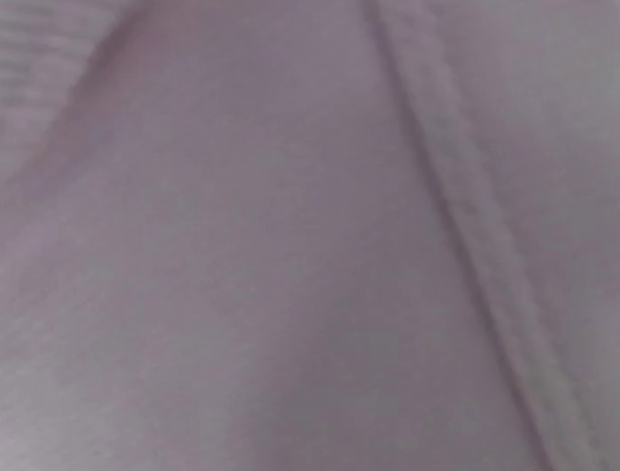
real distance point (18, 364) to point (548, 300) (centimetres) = 5.7
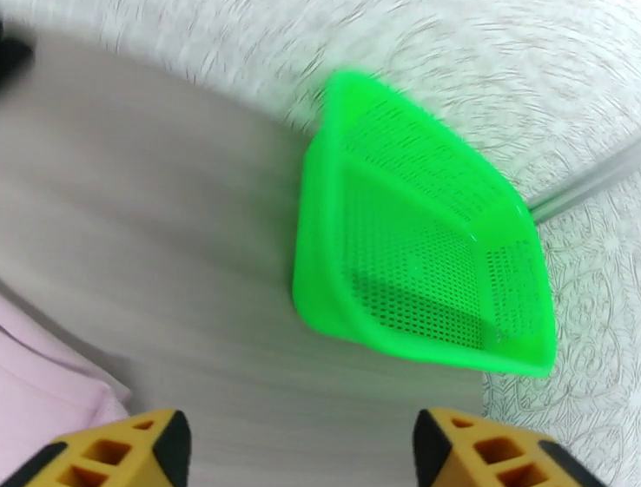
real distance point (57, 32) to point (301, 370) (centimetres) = 41.2
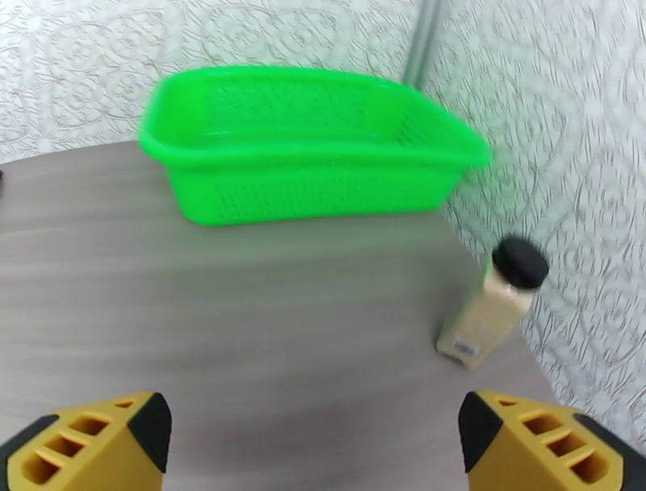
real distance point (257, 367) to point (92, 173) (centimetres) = 32.3
